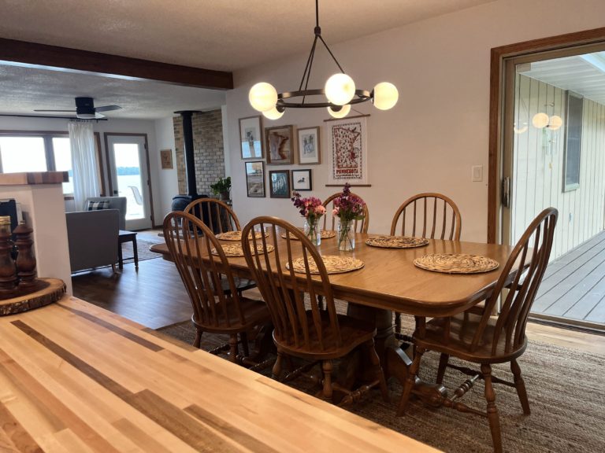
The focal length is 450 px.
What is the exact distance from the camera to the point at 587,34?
287cm

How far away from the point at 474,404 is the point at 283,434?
1.86 m

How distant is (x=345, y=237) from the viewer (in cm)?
251

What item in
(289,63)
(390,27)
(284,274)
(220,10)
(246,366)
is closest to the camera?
(284,274)

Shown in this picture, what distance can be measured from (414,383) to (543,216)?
94cm

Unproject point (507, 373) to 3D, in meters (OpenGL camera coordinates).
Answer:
(1.14, -0.82, -2.53)

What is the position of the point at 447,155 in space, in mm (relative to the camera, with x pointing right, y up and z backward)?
(1144, 564, -3592)

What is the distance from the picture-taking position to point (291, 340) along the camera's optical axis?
6.70 feet

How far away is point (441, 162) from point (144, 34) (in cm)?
259

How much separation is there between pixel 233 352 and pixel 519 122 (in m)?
2.61

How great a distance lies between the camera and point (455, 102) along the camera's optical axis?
3496mm

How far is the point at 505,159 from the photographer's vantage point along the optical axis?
134 inches

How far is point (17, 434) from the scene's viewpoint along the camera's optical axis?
0.72 meters

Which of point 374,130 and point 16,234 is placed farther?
point 374,130

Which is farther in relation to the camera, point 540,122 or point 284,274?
point 540,122

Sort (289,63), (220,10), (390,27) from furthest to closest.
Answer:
(289,63)
(390,27)
(220,10)

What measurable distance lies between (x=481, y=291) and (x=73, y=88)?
18.9ft

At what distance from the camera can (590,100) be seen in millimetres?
3162

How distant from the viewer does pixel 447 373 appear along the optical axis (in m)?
2.58

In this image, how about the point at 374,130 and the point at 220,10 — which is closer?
the point at 220,10

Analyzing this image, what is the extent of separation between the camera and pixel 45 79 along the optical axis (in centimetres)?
506

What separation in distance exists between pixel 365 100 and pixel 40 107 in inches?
260

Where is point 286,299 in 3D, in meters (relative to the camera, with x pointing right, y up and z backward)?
(-0.07, -0.31, -1.95)
